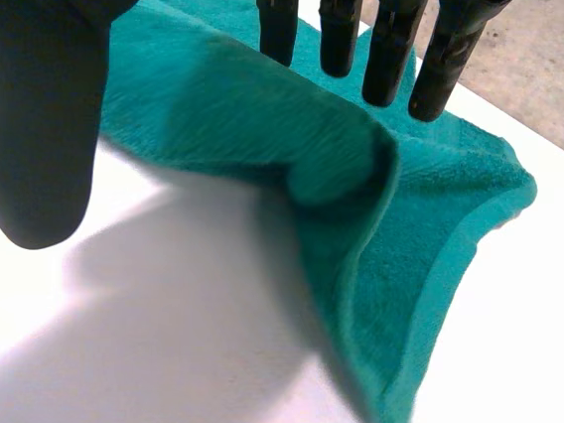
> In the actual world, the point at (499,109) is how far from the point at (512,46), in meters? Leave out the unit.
0.088
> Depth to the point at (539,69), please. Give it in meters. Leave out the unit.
0.549
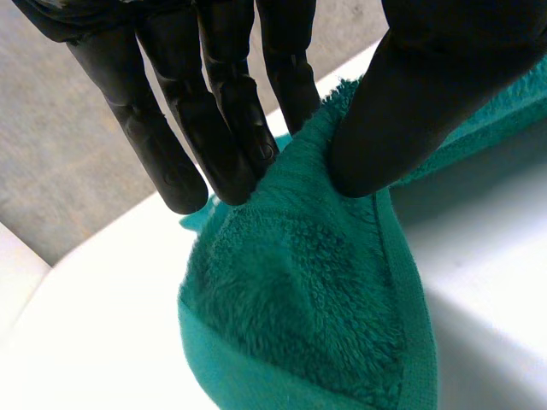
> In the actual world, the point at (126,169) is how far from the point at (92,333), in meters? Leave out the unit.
0.397
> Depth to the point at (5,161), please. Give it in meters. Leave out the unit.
0.566
